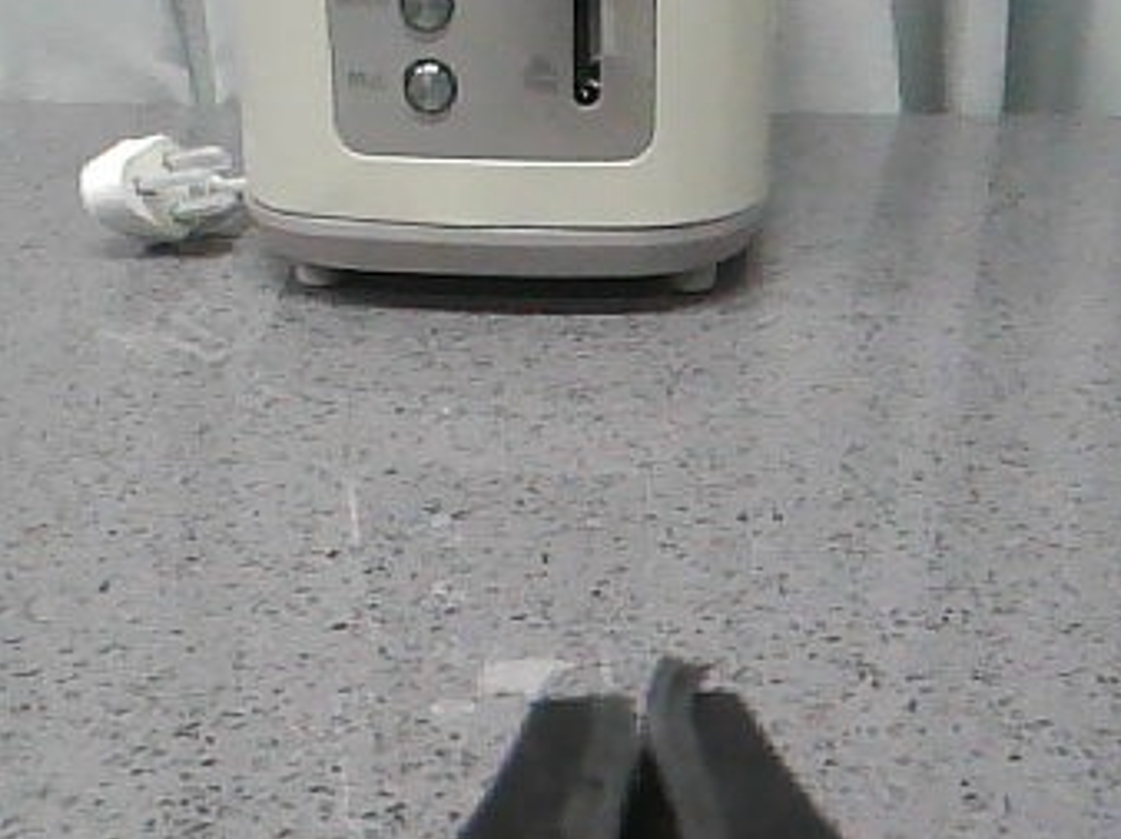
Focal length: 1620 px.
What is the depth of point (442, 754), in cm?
26.2
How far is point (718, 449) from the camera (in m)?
0.371
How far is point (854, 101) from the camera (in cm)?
68.1
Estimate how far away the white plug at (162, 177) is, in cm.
50.4
